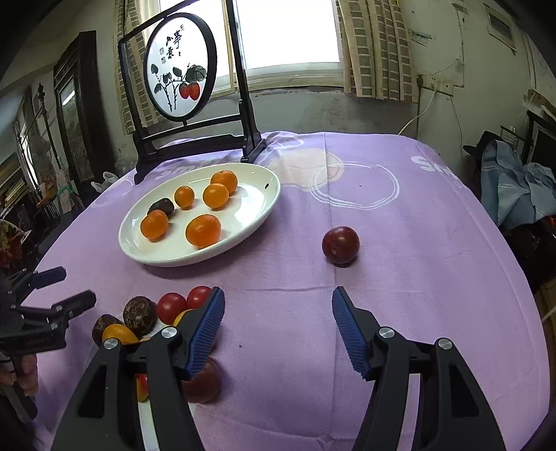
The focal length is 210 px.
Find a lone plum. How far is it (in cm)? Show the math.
Position in the image: (341, 245)
Endpoints: (327, 231), (355, 259)
Size in the image = sqrt((355 - 327)^2 + (259 - 231)^2) = 40 px
True size: about 3.9 cm
Depth = focal length * true size / size in the image = 210 * 3.9 / 40 = 20.5 cm
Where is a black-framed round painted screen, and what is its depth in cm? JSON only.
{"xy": [181, 66], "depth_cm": 32.9}
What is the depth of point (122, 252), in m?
0.271
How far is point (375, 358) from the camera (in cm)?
6.4
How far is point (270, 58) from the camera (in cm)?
80.5
